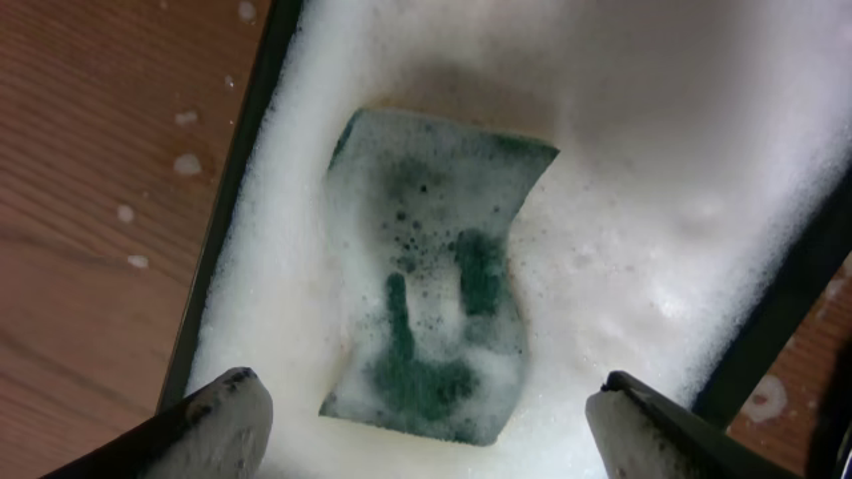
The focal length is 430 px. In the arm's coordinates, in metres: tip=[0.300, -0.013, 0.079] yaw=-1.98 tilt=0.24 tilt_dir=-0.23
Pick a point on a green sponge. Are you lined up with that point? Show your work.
Green sponge: at (433, 278)
Where the gripper would land: (434, 291)
Offset right in the image: about -0.001 m
Offset up in the image: about 0.005 m
Image right, in the arm's axes = (cos(yaw), sin(yaw)) = (cos(-1.98), sin(-1.98)) = (-0.398, -0.917)
Image up, in the arm's axes = (-sin(yaw), cos(yaw)) = (0.917, -0.398)
Move = offset right * image right + offset up * image up = -0.001 * (-0.398, -0.917) + 0.005 * (0.917, -0.398) = (0.005, -0.001) m
New position = tip + move = (0.300, -0.013) + (0.005, -0.001) = (0.305, -0.014) m
Distance to move = sqrt(0.005^2 + (-0.001)^2) = 0.005 m
Lined up (within 0.02 m)? 0.005 < 0.02, so yes
